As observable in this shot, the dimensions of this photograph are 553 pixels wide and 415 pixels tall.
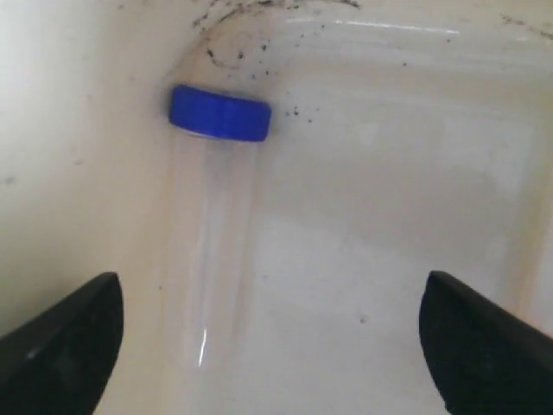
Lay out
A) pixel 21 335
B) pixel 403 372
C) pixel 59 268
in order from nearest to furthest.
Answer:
1. pixel 21 335
2. pixel 59 268
3. pixel 403 372

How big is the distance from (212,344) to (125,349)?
39 millimetres

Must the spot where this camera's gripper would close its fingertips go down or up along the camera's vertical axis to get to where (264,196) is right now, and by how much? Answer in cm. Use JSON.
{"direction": "up", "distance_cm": 2.8}

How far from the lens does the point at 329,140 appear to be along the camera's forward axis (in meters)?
0.155

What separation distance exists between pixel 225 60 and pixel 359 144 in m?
0.058

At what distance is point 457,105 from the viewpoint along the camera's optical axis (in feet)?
0.461

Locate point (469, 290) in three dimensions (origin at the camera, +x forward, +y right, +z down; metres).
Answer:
(0.106, 0.048, 0.025)

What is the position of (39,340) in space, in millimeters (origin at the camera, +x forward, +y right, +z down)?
(81, -44, 29)

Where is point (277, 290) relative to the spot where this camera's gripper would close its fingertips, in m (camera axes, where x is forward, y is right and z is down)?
(0.054, 0.002, 0.011)

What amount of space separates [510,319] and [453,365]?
20mm

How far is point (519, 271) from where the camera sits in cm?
14.5

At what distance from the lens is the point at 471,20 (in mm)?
133

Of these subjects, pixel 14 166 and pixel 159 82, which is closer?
pixel 14 166

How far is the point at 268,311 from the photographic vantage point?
178mm

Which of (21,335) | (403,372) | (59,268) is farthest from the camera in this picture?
(403,372)

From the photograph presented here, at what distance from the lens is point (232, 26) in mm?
149

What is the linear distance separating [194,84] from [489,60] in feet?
0.321

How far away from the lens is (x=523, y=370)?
0.252 feet

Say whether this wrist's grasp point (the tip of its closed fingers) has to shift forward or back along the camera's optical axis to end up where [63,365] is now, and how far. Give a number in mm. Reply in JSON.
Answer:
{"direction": "back", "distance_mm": 31}

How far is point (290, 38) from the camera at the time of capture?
15.0 centimetres

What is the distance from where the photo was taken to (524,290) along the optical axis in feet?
0.477

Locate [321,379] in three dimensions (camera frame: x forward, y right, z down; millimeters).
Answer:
(176, 19, 79)

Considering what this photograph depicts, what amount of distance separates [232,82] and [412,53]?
64mm

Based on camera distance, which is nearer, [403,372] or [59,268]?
[59,268]

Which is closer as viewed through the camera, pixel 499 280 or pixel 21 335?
pixel 21 335

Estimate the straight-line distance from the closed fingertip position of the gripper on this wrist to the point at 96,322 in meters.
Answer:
0.046

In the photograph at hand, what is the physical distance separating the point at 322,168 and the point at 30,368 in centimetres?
10.9
